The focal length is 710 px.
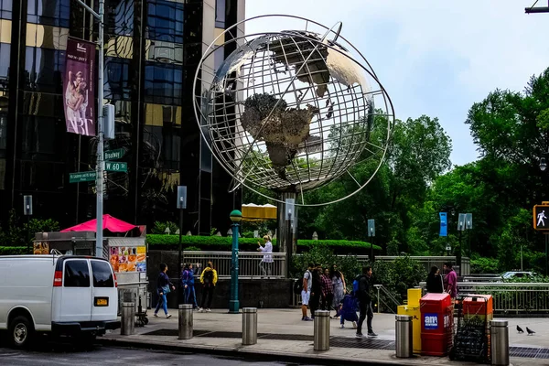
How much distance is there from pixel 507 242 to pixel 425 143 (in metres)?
15.2

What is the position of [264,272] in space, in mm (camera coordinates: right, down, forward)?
(-360, 3342, 26656)

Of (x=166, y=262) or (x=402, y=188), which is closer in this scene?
(x=166, y=262)

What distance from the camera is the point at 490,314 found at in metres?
13.5

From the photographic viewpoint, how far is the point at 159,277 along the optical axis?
21.0 metres

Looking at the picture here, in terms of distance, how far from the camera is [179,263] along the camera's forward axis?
25062 mm

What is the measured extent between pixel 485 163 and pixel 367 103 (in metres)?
37.5

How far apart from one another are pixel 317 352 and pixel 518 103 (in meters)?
46.7

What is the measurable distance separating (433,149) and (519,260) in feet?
53.3

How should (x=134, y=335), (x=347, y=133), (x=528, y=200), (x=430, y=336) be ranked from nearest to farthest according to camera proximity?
1. (x=430, y=336)
2. (x=134, y=335)
3. (x=347, y=133)
4. (x=528, y=200)

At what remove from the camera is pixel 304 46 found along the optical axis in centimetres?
2261

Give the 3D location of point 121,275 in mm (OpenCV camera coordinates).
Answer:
(-4342, 2631, 20156)

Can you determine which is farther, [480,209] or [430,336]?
[480,209]

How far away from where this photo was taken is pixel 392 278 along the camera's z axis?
26375mm

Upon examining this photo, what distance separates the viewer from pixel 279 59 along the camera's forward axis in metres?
22.9

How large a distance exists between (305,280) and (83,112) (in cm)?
826

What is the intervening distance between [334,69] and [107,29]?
2123 centimetres

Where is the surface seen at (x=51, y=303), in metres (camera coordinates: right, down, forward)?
(-4.69, 2.53, 14.98)

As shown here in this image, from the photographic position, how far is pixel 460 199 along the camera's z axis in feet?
210

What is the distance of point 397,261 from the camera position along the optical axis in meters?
27.5

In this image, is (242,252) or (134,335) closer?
(134,335)

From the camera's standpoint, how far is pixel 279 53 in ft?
75.4

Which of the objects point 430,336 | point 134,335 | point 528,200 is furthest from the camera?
point 528,200
